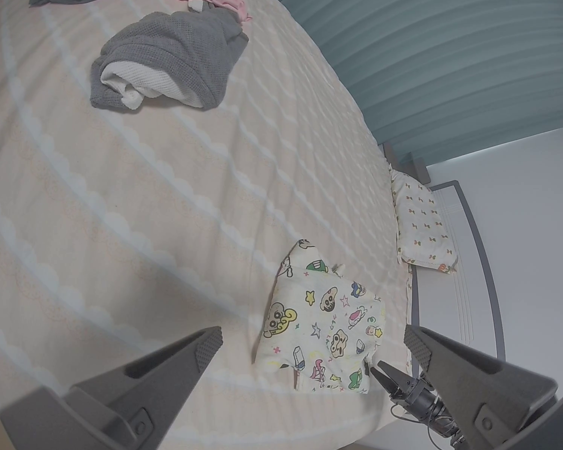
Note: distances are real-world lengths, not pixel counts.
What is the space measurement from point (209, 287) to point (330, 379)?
243 millimetres

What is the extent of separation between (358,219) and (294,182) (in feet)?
0.923

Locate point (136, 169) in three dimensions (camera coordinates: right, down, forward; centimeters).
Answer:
(-15.2, -5.8, 18.0)

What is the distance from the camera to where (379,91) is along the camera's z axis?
1.118 m

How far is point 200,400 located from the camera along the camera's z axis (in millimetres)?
152

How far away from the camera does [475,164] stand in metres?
1.043

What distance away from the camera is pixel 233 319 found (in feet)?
0.691

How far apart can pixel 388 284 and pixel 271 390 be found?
53.6cm

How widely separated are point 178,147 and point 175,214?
0.278ft

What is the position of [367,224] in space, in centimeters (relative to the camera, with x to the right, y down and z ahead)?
(27.9, -0.3, 59.6)

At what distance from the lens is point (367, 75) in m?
1.061

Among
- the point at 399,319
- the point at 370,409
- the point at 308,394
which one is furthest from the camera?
the point at 399,319

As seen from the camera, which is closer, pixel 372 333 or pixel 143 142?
pixel 143 142

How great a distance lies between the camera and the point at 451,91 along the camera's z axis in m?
0.886

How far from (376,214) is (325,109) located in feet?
1.405

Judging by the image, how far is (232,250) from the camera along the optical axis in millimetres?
237

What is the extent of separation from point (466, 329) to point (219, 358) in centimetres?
107.9

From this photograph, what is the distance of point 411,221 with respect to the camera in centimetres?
89.5

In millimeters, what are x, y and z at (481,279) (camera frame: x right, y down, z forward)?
(1018, 279, 659)

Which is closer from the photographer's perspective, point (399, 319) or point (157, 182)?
point (157, 182)

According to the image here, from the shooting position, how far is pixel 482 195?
0.889 metres

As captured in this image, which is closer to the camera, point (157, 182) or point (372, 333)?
point (157, 182)

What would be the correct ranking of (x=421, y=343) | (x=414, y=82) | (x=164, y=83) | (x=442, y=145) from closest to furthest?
(x=421, y=343), (x=164, y=83), (x=414, y=82), (x=442, y=145)
